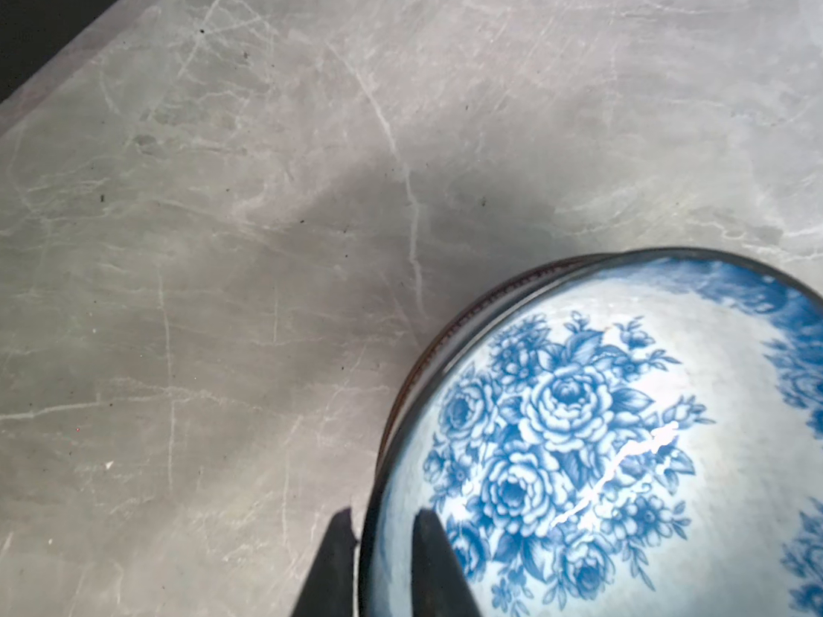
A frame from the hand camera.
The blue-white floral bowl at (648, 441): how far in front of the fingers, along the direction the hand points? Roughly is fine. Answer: 3 cm
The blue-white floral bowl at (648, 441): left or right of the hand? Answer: right
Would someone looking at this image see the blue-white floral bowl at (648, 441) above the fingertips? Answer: yes
